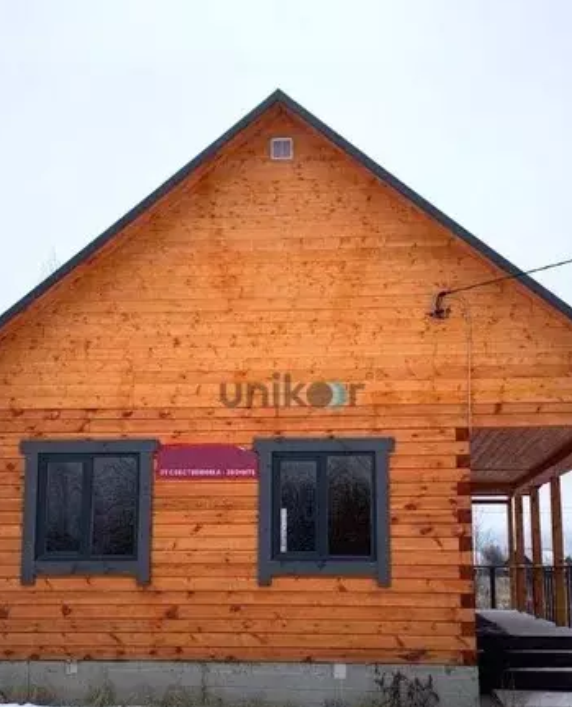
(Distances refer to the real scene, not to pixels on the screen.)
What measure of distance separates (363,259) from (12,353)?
486 centimetres

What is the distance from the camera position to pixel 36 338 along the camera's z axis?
13163 millimetres

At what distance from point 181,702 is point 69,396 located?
165 inches

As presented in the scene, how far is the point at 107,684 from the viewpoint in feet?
40.2

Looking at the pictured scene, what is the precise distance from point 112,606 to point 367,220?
239 inches

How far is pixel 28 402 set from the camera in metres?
13.0

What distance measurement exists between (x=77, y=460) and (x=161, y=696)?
3.22 metres

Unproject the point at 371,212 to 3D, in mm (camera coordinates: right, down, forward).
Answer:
(1150, -1898, 13239)

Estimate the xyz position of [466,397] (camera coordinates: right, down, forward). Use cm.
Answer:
(232, 57, 1254)

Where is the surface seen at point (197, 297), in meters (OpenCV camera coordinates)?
(-1.18, -0.74, 13.13)

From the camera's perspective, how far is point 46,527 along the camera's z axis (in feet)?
42.1

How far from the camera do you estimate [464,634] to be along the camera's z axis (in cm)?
1204

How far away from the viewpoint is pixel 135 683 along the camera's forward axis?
12.2 metres

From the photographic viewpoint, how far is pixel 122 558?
12.6 m

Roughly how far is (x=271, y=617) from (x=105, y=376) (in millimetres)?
3821

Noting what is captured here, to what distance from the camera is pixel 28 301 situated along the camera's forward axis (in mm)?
12861

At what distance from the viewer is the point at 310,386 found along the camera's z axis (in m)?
12.8

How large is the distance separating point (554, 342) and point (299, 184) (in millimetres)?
4025
